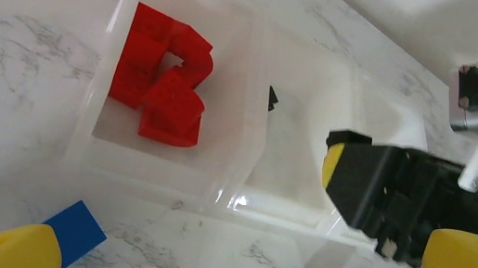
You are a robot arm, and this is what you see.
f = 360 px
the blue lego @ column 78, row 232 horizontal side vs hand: Left
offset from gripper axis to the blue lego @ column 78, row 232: Left by 4.2 in, down by 3.9 in
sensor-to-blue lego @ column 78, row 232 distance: 9.2 in
